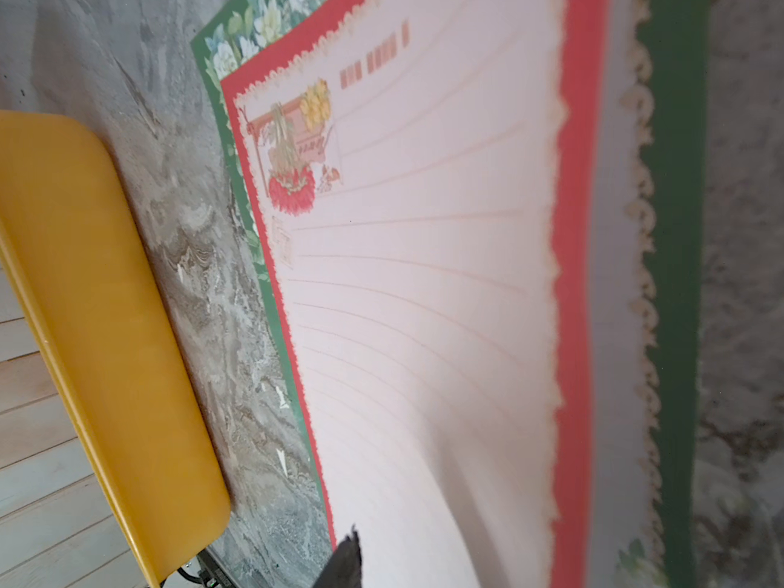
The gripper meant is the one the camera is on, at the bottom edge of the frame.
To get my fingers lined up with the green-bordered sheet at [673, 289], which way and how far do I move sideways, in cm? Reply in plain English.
I'd say 4.2 centimeters to the right.

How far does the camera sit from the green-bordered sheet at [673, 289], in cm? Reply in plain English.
I'd say 7.3 centimeters.

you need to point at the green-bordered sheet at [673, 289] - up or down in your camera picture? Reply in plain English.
Move the hand up.

